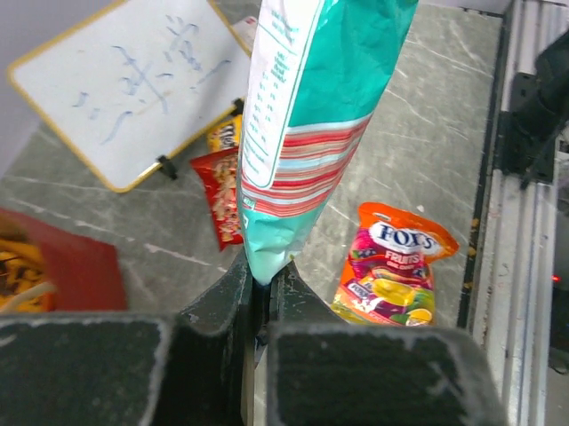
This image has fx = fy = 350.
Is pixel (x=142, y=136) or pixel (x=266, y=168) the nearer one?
Pixel (x=266, y=168).

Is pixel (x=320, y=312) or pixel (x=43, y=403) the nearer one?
Pixel (x=43, y=403).

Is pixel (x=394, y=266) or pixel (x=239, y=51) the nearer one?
Pixel (x=394, y=266).

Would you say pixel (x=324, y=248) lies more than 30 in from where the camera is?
No.

